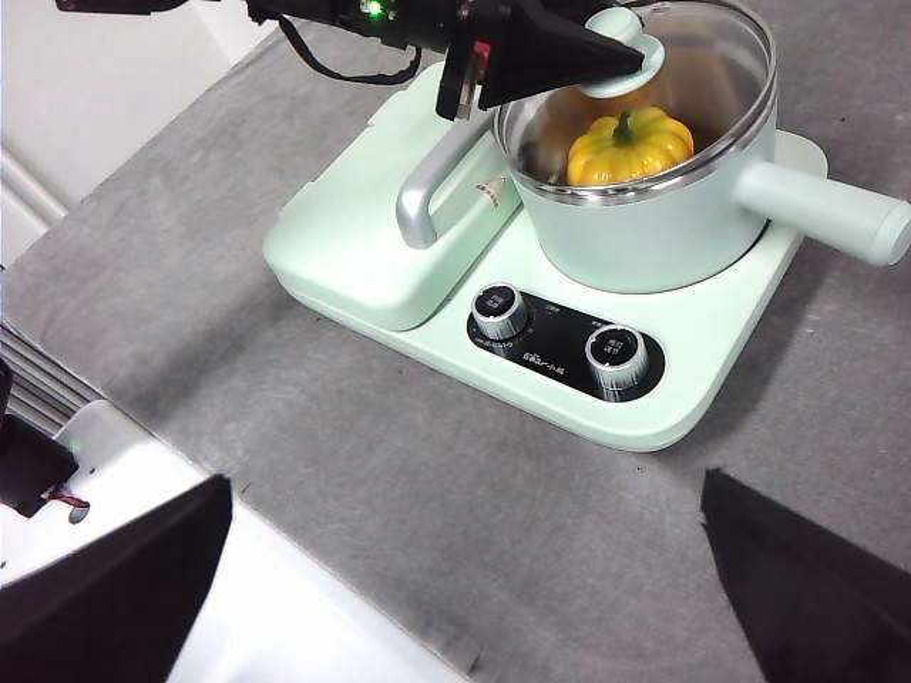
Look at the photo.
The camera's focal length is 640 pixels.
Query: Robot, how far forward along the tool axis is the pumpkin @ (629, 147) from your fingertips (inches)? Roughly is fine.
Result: The pumpkin @ (629, 147): 12 in.
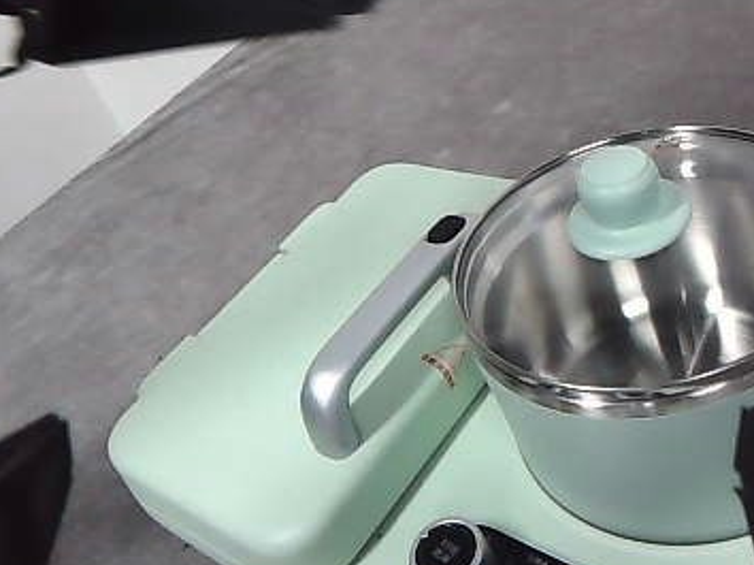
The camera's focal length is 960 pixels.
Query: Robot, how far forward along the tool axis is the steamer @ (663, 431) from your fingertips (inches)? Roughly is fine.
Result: The steamer @ (663, 431): 7 in.
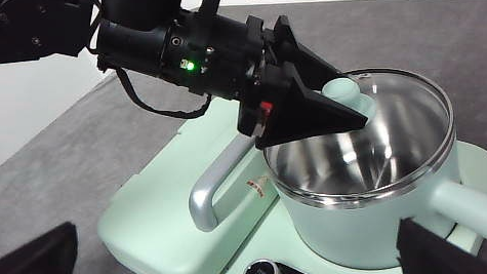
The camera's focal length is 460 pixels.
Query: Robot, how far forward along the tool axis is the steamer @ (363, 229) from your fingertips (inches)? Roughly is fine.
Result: The steamer @ (363, 229): 8 in.
